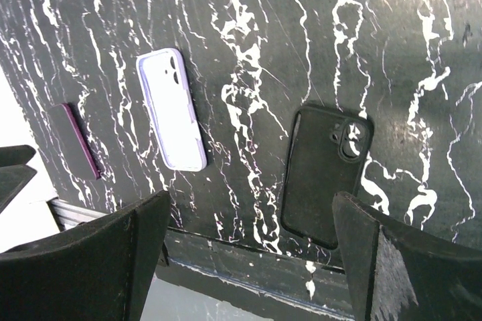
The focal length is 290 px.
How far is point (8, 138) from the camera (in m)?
0.63
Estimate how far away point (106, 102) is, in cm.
44.5
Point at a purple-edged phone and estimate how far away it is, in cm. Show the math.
Pixel: (74, 150)
Opposite edges: (55, 105), (87, 179)
Apparent size = sqrt((87 - 55)^2 + (179 - 105)^2) = 81 px
Physical size: about 14.8 cm
Depth = focal length * physical size / apparent size = 290 * 14.8 / 81 = 53.0 cm
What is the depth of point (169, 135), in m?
0.39
